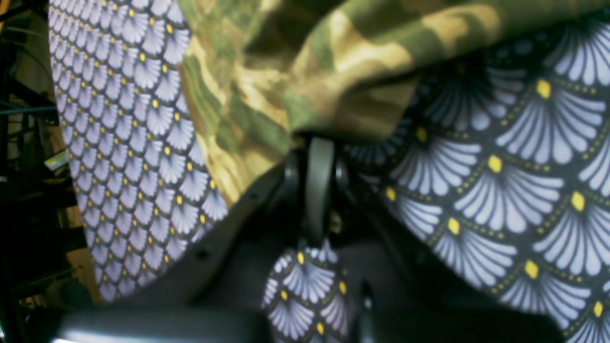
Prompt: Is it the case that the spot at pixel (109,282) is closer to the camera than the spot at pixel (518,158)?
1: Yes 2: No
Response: 2: No

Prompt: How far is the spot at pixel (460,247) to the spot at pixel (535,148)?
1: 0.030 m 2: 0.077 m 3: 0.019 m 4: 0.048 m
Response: 4: 0.048 m

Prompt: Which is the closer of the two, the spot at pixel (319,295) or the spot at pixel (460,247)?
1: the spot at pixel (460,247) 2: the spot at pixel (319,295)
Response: 1: the spot at pixel (460,247)

